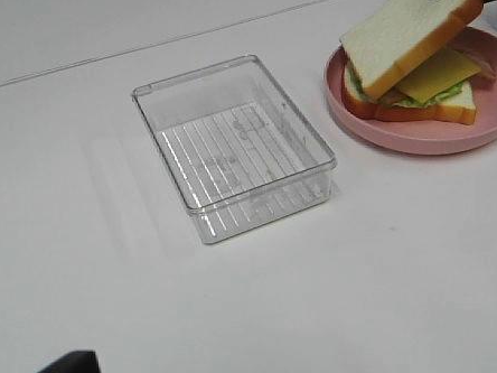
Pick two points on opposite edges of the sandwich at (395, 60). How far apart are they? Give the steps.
Real span ≈ 14.8 cm
Endpoints: (348, 60), (483, 60)
Span in the image = 483 - 348 = 135 px
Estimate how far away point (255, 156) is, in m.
0.545
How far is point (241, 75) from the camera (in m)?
0.579
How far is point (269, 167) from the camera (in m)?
0.534
